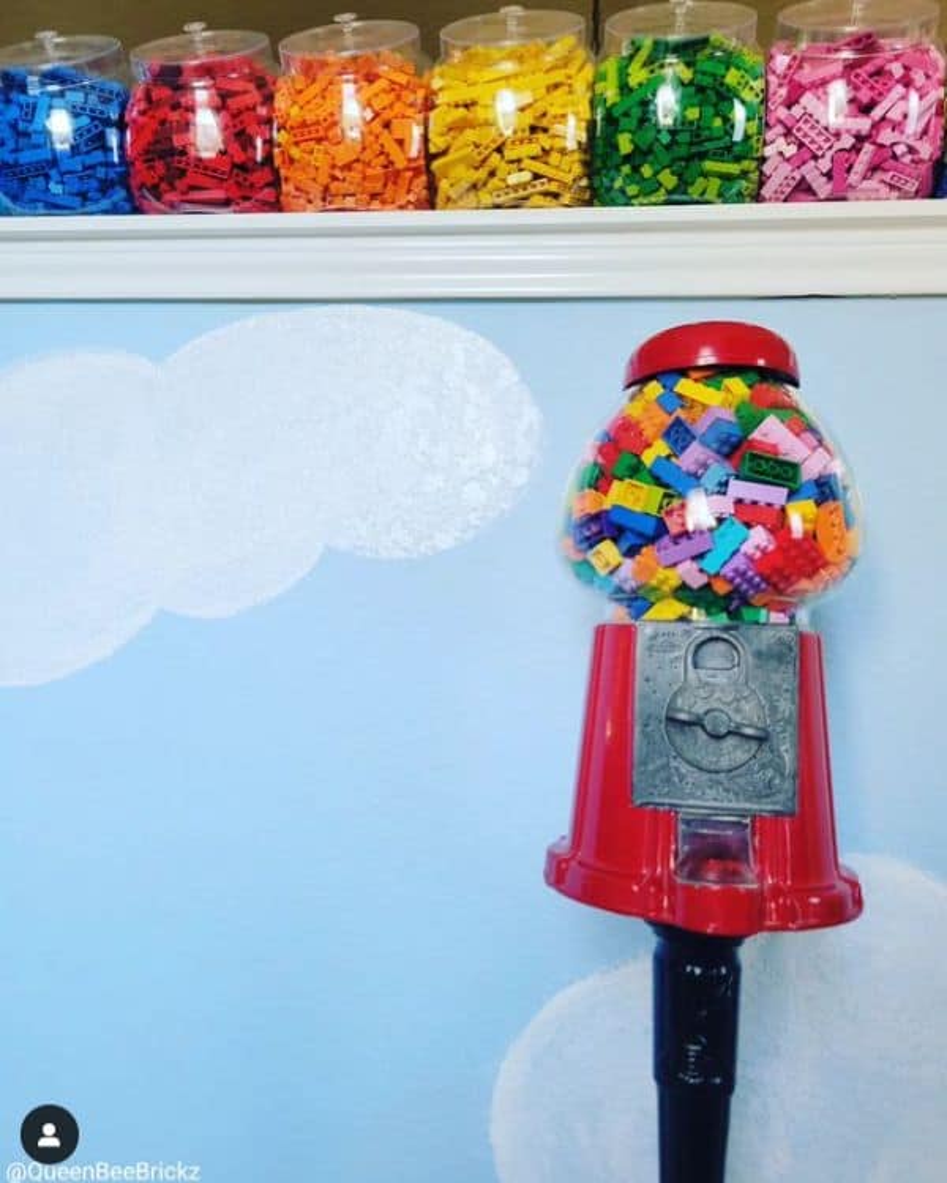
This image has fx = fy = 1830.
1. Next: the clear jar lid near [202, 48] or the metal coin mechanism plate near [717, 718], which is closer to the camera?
the metal coin mechanism plate
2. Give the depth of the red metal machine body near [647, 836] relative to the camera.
1.17 m
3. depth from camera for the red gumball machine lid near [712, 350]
1.20 m
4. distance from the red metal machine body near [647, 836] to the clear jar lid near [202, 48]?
0.72 m
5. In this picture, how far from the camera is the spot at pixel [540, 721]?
1.40 m
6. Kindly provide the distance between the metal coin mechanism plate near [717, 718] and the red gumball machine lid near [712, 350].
0.24 m
